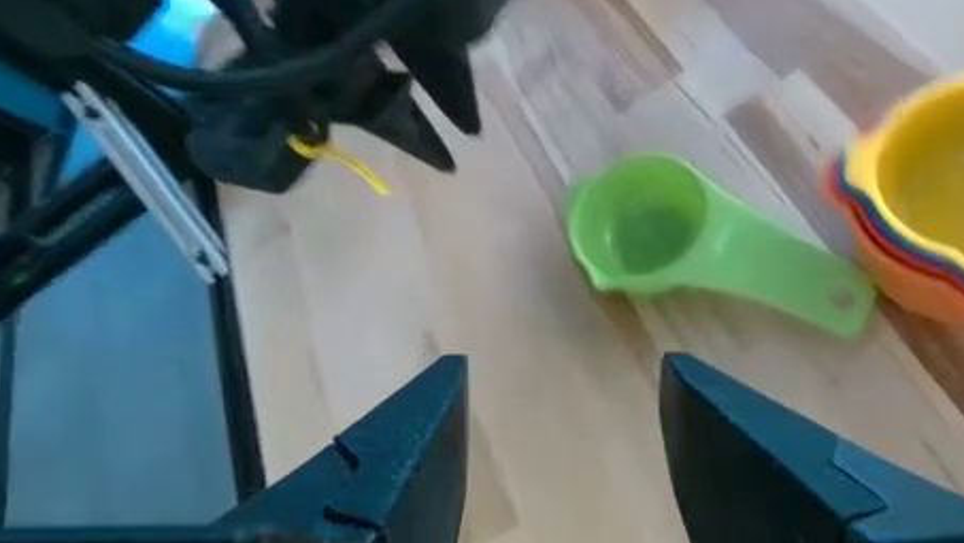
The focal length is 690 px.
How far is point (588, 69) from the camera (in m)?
0.409
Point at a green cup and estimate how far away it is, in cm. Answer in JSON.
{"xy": [707, 252], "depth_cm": 30.2}
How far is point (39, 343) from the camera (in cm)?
200.8
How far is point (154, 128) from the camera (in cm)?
49.9
